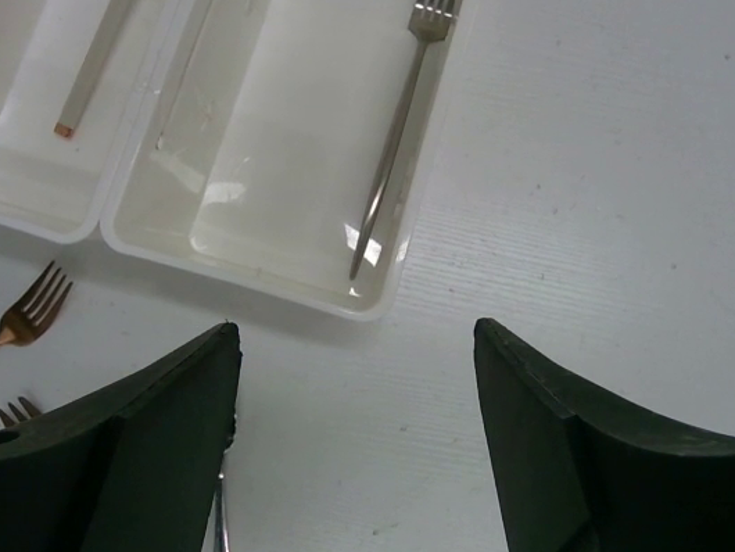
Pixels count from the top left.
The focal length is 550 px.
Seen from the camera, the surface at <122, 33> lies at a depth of 14.0 inches.
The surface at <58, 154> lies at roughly 13.7 inches from the camera.
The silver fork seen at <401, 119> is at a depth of 13.7 inches.
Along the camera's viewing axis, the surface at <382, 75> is 14.1 inches out.
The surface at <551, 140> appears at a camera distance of 14.1 inches.
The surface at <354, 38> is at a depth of 14.2 inches.
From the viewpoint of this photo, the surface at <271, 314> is 13.5 inches away.
